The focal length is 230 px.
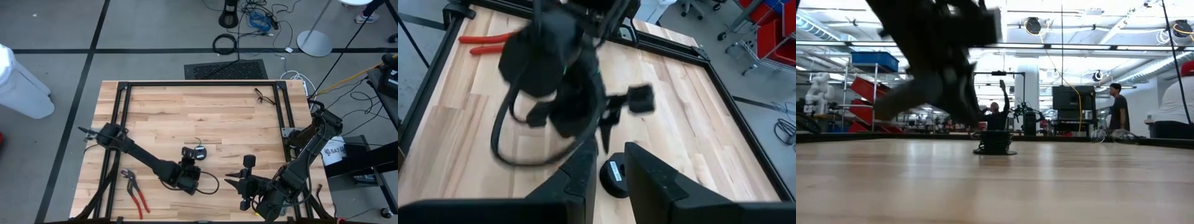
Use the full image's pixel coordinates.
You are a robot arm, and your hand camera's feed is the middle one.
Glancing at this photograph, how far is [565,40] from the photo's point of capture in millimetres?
211

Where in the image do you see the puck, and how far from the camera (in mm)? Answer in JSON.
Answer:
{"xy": [614, 178], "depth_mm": 360}

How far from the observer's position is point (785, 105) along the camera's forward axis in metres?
2.773

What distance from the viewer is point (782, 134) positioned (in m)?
2.343

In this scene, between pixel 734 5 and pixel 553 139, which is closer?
pixel 553 139

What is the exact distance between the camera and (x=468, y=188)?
30.2 centimetres

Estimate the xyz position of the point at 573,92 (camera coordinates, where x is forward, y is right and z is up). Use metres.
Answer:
(0.272, -0.028, 0.023)

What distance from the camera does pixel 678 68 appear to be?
2.367 feet

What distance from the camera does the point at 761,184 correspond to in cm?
53.9

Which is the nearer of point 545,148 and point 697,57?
point 545,148

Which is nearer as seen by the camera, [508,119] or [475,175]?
[475,175]

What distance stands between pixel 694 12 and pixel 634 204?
13.293 ft

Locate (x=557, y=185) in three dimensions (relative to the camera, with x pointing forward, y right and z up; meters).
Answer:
(0.063, -0.011, -0.020)

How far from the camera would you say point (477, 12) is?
520mm

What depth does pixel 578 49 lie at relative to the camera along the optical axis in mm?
241

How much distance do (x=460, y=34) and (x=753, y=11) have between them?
356.9 centimetres

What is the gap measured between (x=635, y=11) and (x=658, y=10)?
1.305 meters

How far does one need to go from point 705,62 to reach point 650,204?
810mm
